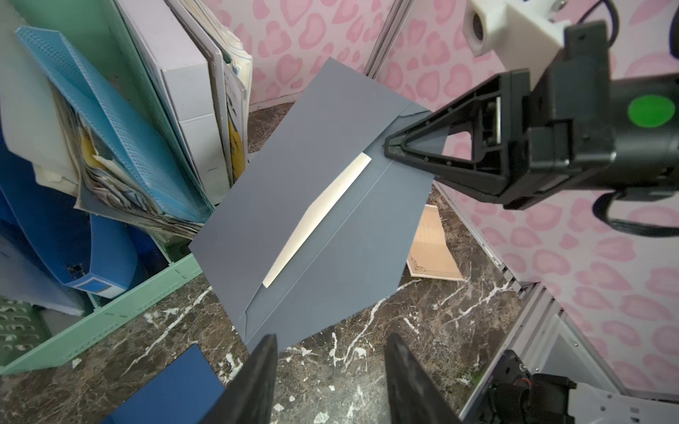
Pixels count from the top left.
### What's the image-vertical offset of the grey envelope from the gripper's line in the wrist camera? I need it in cm. Round it.
Up 2 centimeters

### What side-to-side motion aligns the claw with the letter paper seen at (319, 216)? I need it in cm. Round it.
Left 1 centimeter

### What advance is still needed to bring the fingertips level with the grey envelope? I need it in cm. Round it.
13 centimeters

### Would moving the gripper 23 centimeters in its pointing direction leave it still before the letter paper? Write 1 for yes and 0 for no.
0

### Is the target, the grey envelope, left or right of where the fingers are?
Left

